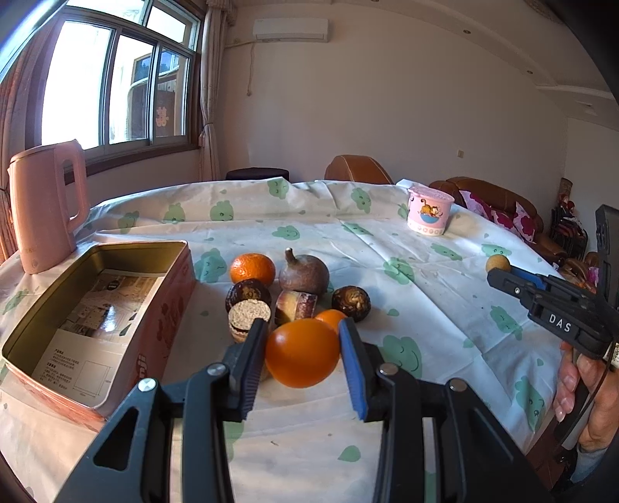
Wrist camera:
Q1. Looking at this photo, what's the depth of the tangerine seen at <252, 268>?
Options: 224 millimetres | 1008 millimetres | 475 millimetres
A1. 224 millimetres

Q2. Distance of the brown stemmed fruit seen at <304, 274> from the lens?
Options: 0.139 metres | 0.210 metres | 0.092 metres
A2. 0.210 metres

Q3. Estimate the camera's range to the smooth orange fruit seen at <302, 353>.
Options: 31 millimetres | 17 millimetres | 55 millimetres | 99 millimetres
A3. 99 millimetres

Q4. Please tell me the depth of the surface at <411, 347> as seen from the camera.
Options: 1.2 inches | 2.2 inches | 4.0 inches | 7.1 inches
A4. 7.1 inches

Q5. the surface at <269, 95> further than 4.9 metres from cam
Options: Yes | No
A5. No

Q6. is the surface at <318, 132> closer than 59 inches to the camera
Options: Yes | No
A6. No

